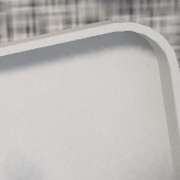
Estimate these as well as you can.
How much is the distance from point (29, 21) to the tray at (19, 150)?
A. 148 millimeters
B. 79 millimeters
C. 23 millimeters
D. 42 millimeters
B

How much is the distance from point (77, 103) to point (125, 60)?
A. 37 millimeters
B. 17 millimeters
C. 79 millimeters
A

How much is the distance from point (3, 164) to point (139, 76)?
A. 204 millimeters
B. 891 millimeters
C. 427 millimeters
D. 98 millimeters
D

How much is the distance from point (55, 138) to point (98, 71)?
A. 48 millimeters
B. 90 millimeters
A

